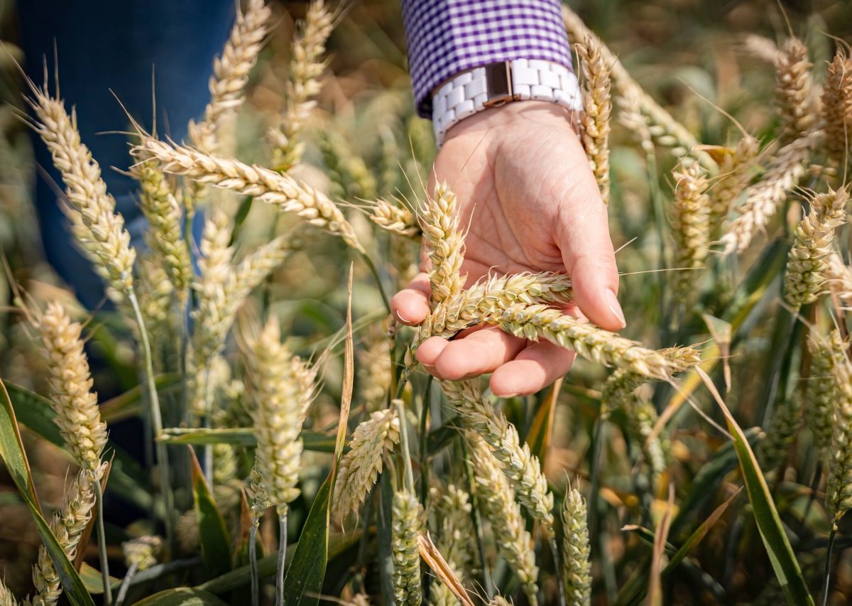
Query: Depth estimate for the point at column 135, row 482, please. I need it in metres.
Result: From where the picture was taken, the point at column 135, row 482 is about 0.435 meters away.
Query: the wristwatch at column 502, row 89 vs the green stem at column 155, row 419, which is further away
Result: Between the wristwatch at column 502, row 89 and the green stem at column 155, row 419, the one lying at greater depth is the wristwatch.
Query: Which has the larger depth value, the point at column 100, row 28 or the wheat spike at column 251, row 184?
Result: In terms of distance to the camera, between the point at column 100, row 28 and the wheat spike at column 251, row 184 the larger belongs to the point at column 100, row 28.
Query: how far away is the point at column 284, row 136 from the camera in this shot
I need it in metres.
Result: The point at column 284, row 136 is at a depth of 0.397 meters.
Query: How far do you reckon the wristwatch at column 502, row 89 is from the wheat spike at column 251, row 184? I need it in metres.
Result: The distance from the wristwatch at column 502, row 89 to the wheat spike at column 251, row 184 is 0.140 meters.
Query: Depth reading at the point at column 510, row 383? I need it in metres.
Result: From the lens, the point at column 510, row 383 is about 0.308 meters away.
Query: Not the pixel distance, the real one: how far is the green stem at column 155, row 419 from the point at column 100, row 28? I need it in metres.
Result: The distance of the green stem at column 155, row 419 from the point at column 100, row 28 is about 0.228 meters.
